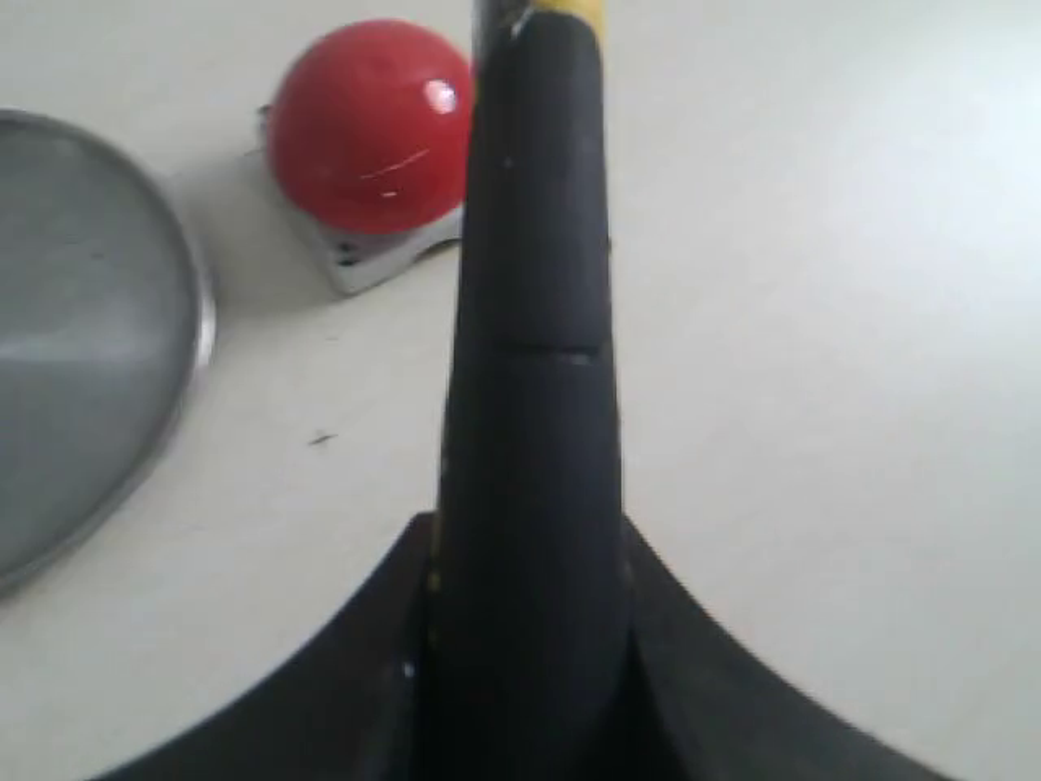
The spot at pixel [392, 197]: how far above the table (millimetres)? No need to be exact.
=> 53 millimeters
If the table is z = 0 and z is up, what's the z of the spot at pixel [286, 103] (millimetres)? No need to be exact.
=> 58 millimeters
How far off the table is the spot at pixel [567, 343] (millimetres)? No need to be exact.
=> 239 millimeters
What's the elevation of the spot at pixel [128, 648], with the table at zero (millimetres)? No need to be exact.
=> 0 millimeters
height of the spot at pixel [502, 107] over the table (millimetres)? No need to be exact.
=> 237 millimeters
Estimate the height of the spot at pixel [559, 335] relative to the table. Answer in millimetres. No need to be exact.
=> 240 millimeters
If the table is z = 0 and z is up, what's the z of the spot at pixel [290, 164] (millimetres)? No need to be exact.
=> 49 millimeters
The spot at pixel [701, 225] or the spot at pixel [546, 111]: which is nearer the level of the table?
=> the spot at pixel [701, 225]
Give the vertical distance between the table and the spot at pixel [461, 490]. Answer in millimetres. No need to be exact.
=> 237 millimeters
